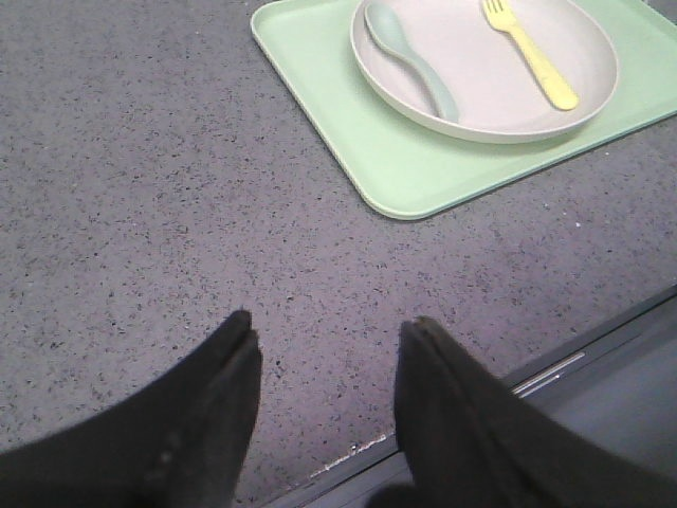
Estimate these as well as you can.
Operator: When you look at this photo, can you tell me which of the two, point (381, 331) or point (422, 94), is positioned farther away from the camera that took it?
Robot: point (422, 94)
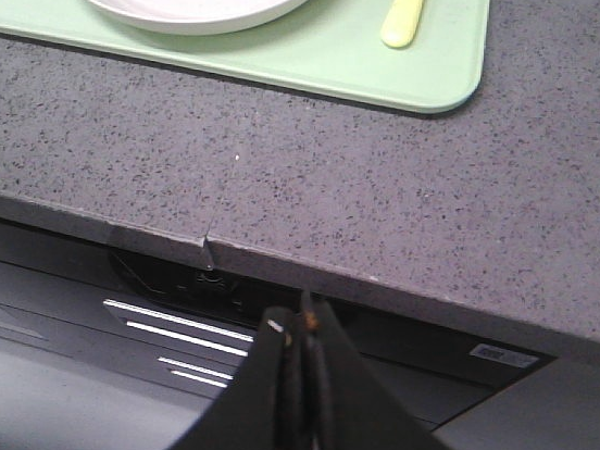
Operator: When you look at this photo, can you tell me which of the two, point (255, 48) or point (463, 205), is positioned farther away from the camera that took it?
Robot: point (255, 48)
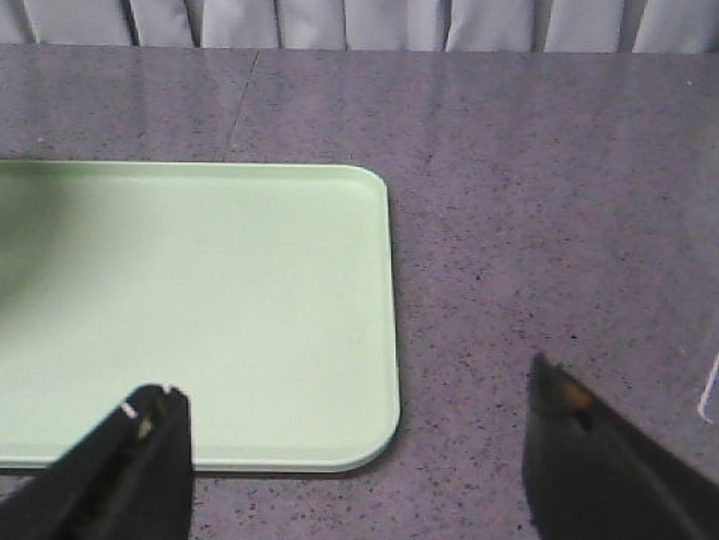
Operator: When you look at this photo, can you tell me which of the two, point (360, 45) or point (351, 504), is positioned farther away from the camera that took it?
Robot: point (360, 45)
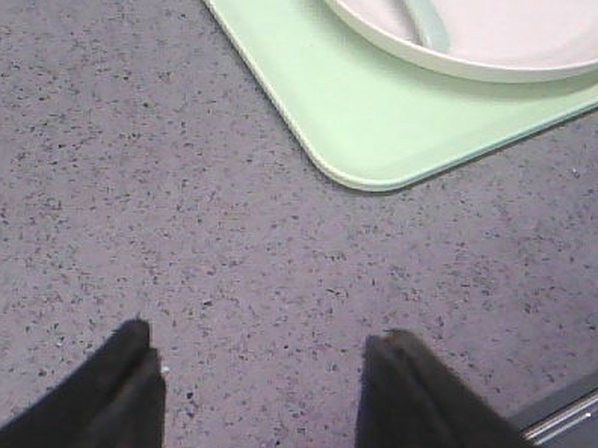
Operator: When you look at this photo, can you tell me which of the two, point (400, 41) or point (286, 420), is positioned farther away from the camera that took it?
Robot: point (400, 41)
